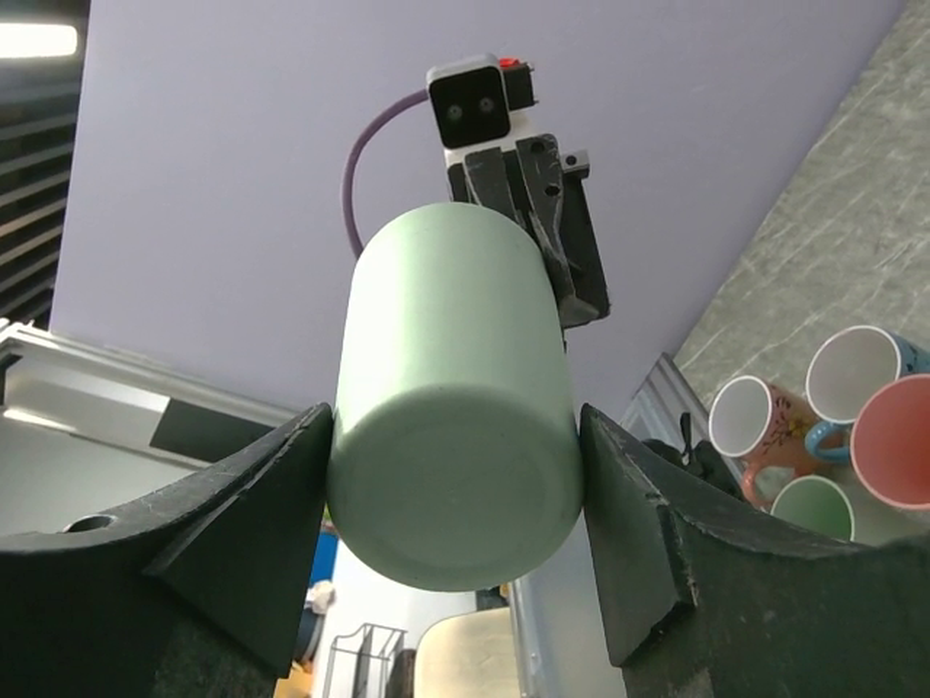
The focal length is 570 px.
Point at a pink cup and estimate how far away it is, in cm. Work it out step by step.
Position in the image: (890, 444)
Endpoints: (890, 384), (890, 503)
Size in pixels = 503 − 384 = 119 px
Physical size ≈ 7.9 cm
Depth = focal length × physical size / size in pixels = 570 × 7.9 / 119 = 37.8 cm
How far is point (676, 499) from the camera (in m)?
0.085
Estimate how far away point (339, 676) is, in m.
2.164
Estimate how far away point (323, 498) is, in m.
0.134
